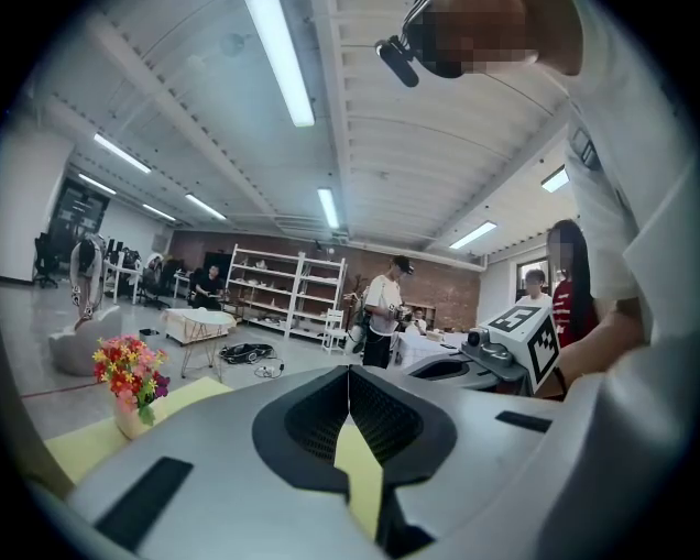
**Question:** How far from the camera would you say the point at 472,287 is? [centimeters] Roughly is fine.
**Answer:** 428

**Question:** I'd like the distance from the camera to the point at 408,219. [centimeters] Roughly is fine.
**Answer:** 336

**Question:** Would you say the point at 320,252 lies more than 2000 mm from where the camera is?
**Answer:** yes

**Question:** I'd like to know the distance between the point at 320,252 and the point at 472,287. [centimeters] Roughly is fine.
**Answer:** 455

